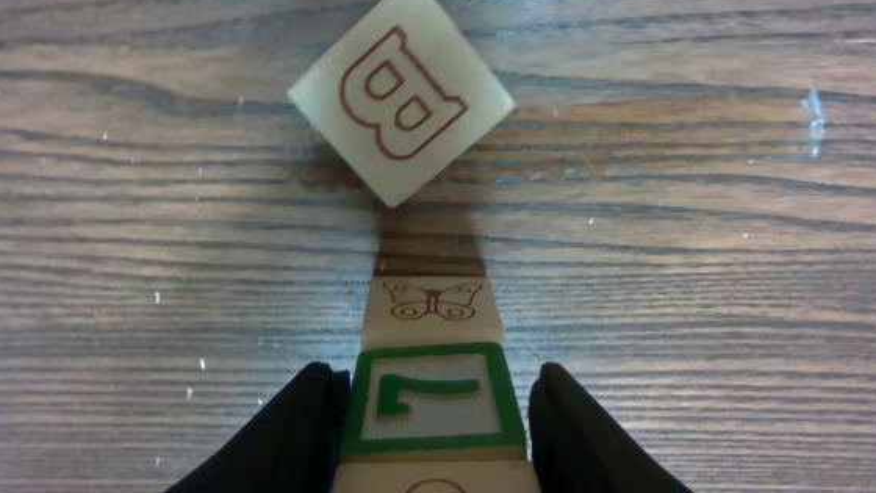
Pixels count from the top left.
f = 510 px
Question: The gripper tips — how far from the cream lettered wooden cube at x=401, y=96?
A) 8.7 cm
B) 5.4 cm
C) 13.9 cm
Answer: B

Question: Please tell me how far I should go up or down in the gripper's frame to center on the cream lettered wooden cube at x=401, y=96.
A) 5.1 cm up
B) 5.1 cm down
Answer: A

